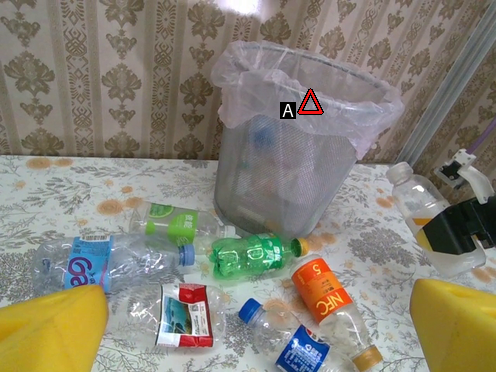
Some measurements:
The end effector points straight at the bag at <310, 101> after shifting 2.6 in right and 0.3 in up.
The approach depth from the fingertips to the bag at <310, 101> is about 11.5 in.
